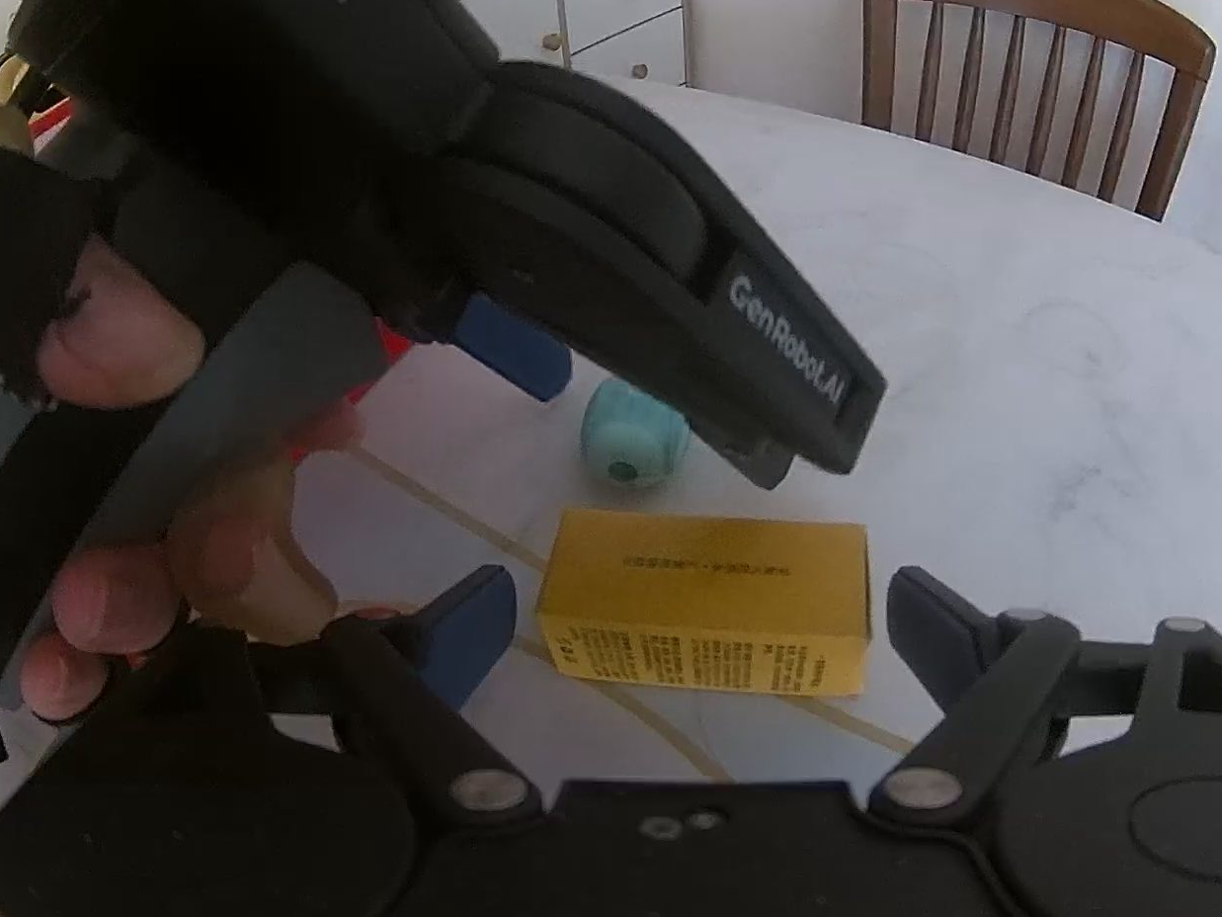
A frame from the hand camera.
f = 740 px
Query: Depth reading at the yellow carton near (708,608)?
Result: 14.8 centimeters
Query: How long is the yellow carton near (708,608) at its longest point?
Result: 7.0 centimeters
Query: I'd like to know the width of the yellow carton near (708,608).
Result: 4.0 centimeters
